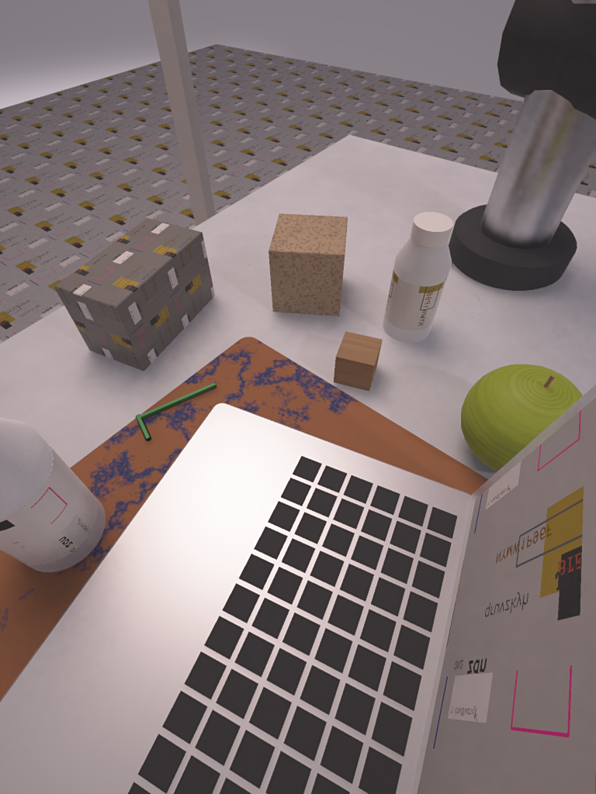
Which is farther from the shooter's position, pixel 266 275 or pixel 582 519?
pixel 266 275

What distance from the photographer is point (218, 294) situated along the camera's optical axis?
43.8cm

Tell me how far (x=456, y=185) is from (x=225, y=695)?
25.36 inches

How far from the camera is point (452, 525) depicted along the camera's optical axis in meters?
0.266

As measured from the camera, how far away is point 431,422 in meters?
0.333

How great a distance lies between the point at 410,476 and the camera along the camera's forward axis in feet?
0.947

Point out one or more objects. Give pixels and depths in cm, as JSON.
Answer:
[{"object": "hex key", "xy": [168, 406], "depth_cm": 34.0}, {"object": "bottle", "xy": [418, 278], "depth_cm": 33.6}]

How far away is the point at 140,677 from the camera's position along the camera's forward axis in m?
0.217

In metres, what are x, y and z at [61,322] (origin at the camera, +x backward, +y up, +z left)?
(-0.413, 0.075, 0.235)

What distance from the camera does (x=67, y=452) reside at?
1.044 feet

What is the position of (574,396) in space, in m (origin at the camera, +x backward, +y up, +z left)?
(-0.258, 0.000, -0.172)

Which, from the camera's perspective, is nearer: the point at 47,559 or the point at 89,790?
the point at 89,790

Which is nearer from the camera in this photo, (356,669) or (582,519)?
(582,519)

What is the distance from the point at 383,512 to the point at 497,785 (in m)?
0.147

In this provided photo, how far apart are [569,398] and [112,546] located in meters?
0.299

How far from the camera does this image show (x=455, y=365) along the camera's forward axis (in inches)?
14.62

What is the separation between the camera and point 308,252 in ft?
1.191

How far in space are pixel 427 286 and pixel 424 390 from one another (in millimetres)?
86
